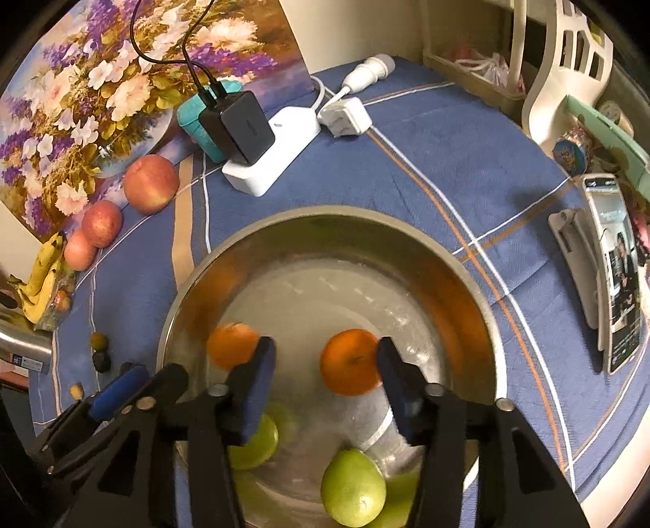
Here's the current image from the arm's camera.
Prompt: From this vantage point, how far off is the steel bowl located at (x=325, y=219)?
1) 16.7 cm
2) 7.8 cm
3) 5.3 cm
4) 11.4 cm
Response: 1)

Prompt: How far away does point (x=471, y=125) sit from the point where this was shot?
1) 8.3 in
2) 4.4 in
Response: 1)

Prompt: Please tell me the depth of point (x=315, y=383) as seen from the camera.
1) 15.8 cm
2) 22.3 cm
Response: 1)

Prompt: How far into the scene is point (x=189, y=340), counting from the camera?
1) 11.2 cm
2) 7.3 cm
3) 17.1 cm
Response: 3)

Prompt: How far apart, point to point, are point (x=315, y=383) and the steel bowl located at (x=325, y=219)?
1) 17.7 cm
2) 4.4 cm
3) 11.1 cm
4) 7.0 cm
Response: 3)

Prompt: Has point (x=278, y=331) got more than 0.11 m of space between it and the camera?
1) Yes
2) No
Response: 1)

